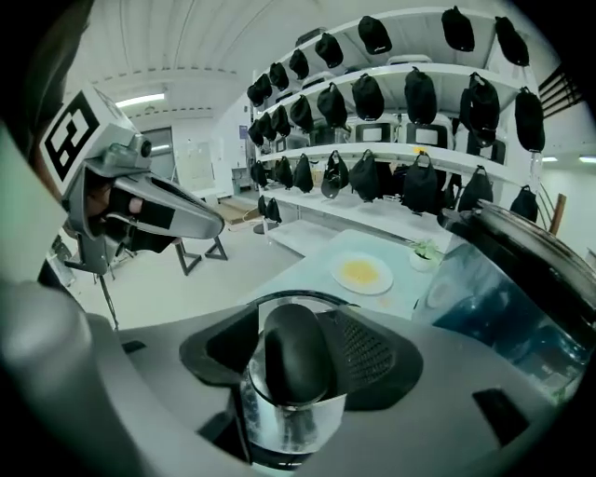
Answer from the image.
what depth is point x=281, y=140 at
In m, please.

That's 1.181 m.

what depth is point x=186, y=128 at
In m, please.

That's 2.547 m.

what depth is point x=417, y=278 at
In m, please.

That's 0.278 m.

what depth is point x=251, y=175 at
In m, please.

That's 1.337 m.

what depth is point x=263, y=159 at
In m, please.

That's 1.254 m.

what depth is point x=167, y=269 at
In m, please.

That's 1.288 m.

